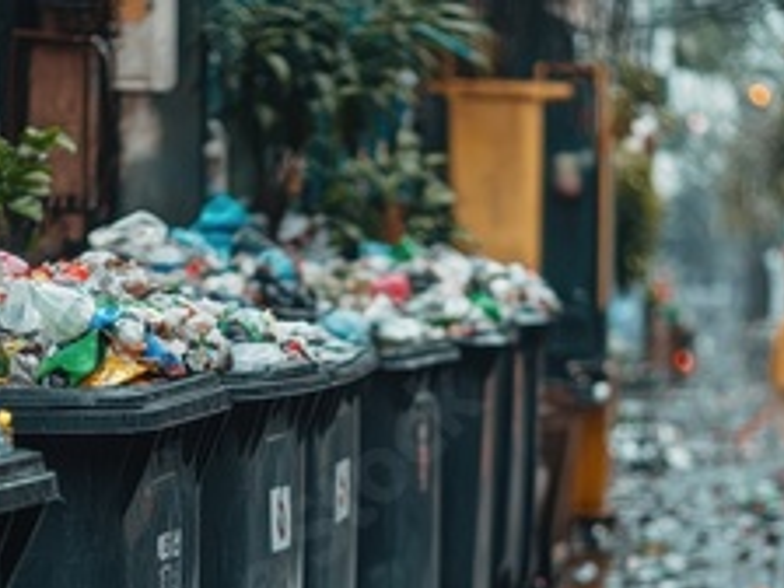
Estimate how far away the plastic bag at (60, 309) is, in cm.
672.7
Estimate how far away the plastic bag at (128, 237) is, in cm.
1016.4
